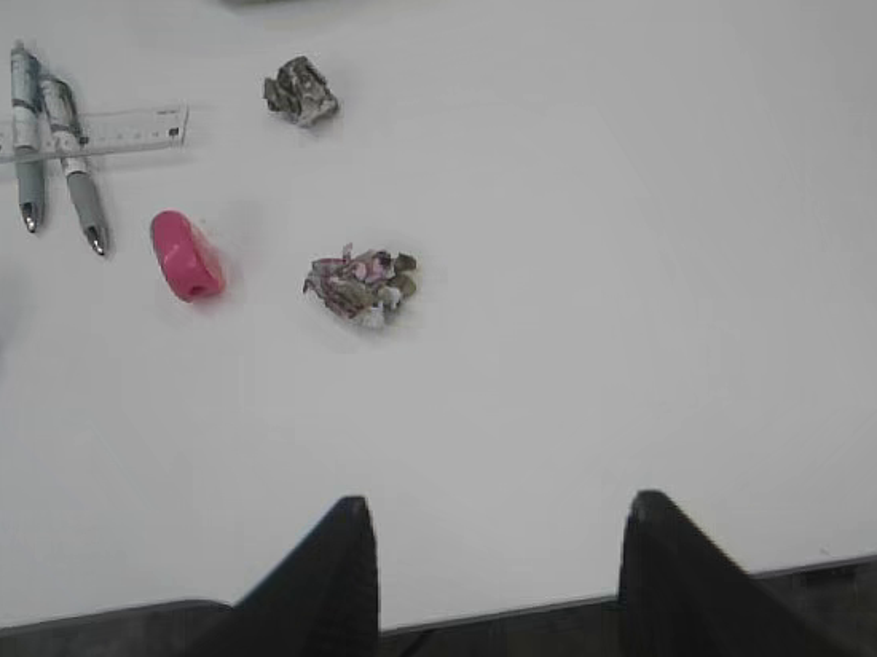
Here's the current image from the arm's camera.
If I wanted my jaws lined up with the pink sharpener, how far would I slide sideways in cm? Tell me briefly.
I'd say 13.6 cm left.
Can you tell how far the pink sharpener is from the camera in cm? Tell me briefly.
Maybe 36.1 cm.
